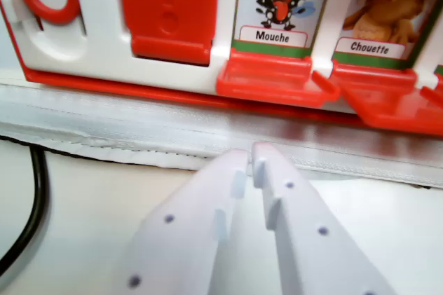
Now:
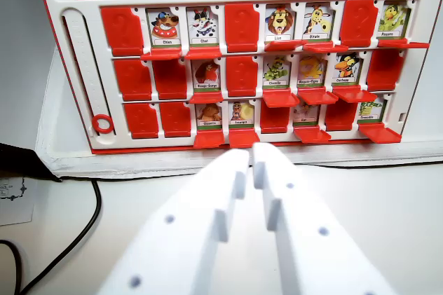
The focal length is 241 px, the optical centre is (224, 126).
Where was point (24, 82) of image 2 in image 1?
out of view
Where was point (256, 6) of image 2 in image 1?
out of view
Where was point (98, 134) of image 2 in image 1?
[39, 23]
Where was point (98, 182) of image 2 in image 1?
[47, 155]
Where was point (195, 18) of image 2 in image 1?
out of view
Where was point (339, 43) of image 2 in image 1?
out of view
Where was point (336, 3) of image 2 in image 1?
out of view
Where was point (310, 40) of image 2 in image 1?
out of view
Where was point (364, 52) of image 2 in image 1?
out of view
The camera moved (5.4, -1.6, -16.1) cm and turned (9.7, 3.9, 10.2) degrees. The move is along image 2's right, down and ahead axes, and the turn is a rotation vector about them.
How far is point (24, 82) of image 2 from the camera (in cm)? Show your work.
Match in image 1: out of view, so can't triangulate
Estimated depth: about 24.7 cm
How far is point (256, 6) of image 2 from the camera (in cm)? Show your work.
Match in image 1: out of view, so can't triangulate
Estimated depth: about 19.6 cm
